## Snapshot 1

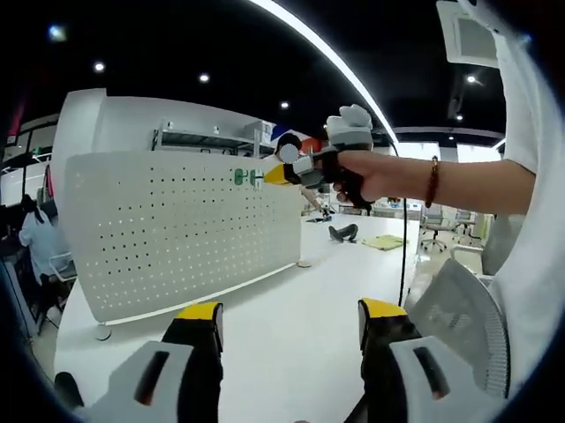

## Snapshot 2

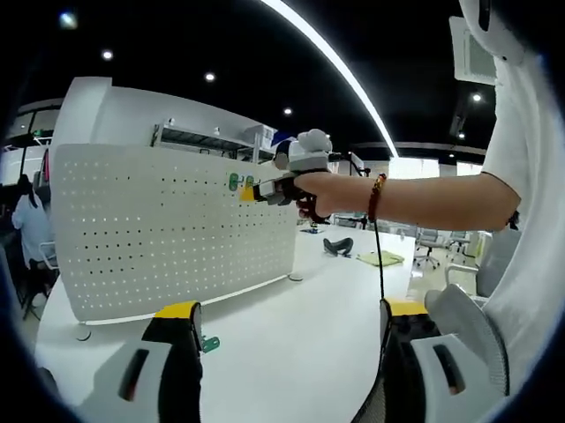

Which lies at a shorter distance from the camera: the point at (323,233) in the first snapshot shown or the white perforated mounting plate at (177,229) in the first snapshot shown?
white perforated mounting plate at (177,229) in the first snapshot shown

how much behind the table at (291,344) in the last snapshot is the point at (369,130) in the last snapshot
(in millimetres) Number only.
3719

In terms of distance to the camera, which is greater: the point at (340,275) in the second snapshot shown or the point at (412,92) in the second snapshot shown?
point at (412,92) in the second snapshot shown

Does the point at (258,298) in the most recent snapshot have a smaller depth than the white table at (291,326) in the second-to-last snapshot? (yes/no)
No

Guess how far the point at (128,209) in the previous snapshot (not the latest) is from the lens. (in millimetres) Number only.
277

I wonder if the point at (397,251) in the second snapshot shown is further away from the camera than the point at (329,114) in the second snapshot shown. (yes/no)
No

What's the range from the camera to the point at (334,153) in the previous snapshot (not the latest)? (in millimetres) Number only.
244

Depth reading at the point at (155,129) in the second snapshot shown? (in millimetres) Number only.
1966

